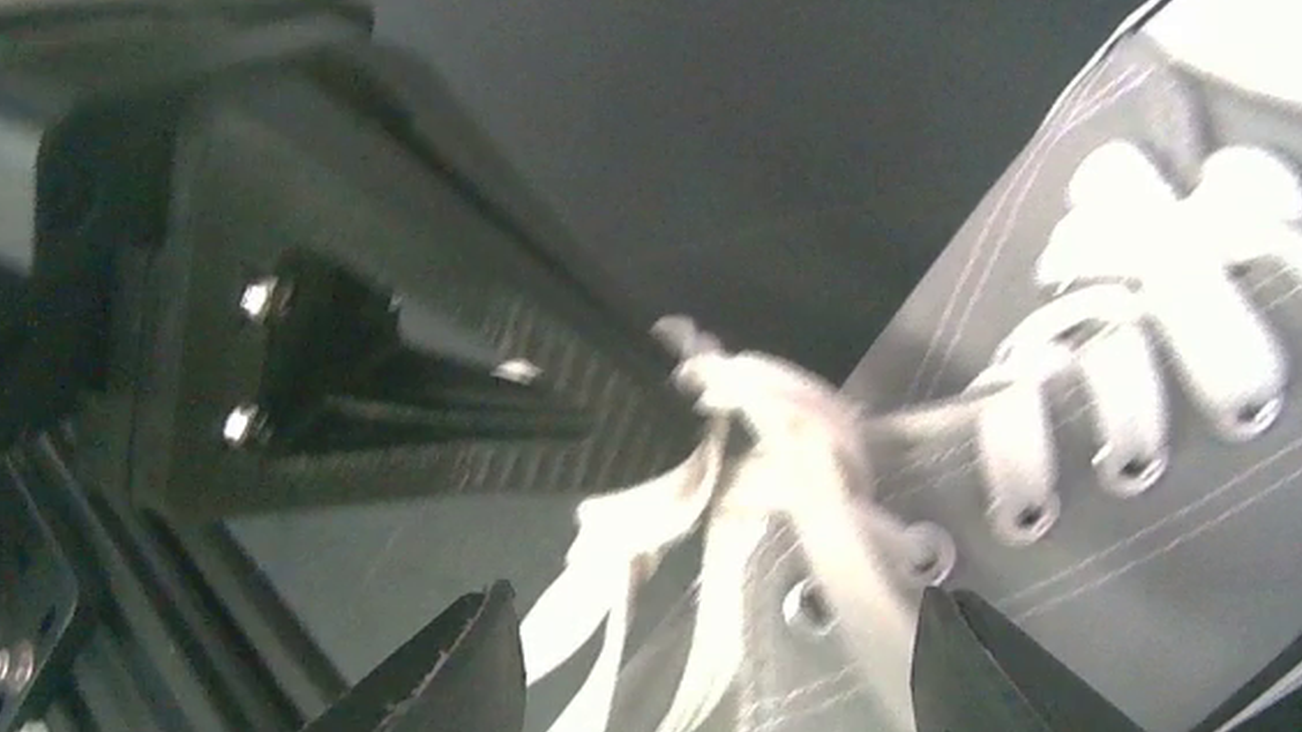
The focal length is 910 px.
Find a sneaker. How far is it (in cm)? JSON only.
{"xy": [1134, 423], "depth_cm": 12.2}
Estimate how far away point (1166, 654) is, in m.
0.126
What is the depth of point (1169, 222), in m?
0.125
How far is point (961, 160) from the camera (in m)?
0.201
